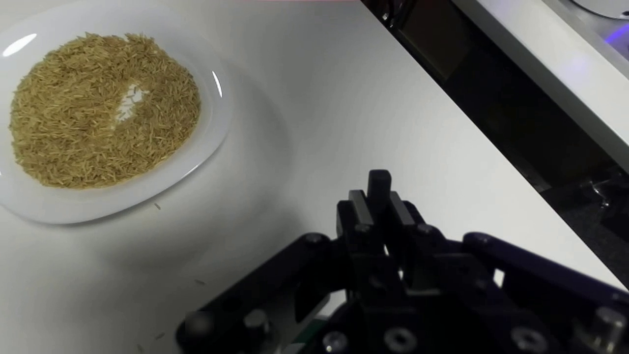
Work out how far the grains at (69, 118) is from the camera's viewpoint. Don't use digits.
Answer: thirty centimetres
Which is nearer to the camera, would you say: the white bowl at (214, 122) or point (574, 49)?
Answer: the white bowl at (214, 122)
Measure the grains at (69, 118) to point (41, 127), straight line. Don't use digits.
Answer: two centimetres
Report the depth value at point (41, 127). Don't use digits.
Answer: twenty-eight centimetres
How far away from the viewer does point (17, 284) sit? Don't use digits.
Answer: twenty-six centimetres
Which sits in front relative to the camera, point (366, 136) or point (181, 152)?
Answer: point (181, 152)
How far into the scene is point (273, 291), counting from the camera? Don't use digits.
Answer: nine centimetres
